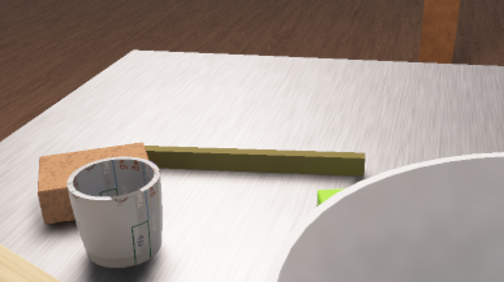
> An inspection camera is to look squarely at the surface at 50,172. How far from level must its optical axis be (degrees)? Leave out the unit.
90
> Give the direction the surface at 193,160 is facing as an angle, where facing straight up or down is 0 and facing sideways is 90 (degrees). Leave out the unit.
90
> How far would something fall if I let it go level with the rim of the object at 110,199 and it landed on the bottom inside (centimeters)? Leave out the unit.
5
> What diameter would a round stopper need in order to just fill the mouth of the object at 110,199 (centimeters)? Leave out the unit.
5
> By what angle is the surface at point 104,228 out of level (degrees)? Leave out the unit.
87
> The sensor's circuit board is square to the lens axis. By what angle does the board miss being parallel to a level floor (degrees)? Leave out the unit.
65
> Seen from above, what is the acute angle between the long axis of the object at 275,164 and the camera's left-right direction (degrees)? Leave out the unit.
8
